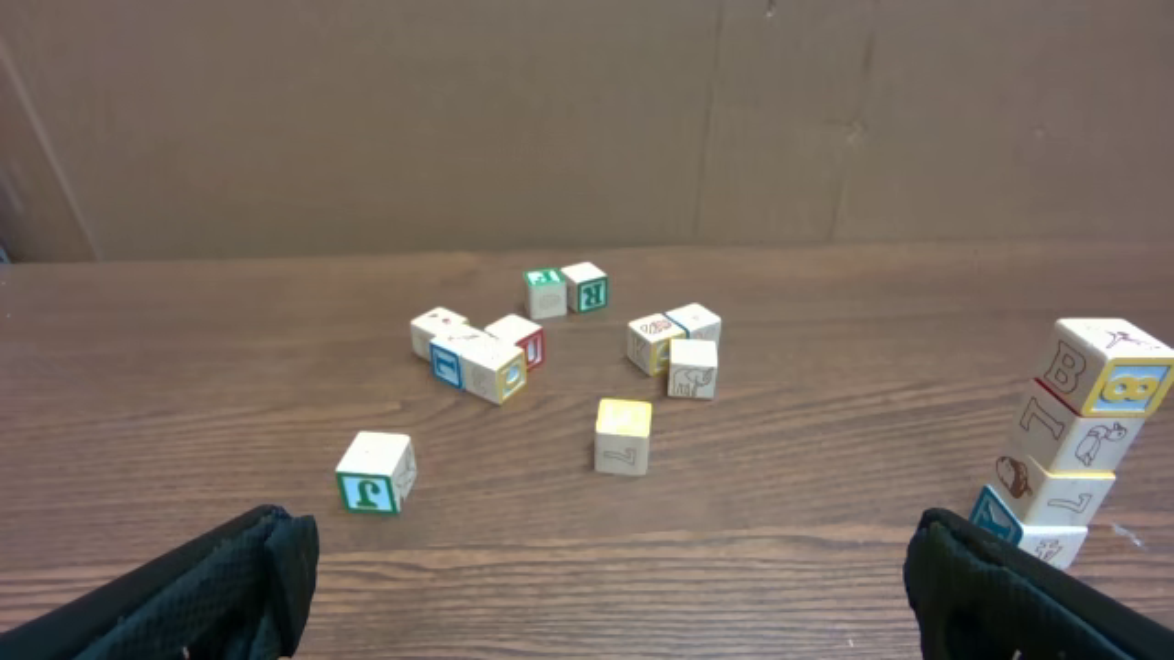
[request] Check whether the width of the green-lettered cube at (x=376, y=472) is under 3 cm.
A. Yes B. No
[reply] B
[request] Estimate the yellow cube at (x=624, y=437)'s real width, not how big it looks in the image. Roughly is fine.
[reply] 3 cm
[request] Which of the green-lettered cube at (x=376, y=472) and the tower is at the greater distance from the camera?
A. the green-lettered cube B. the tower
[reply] A
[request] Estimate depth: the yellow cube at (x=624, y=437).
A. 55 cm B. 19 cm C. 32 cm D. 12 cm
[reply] C
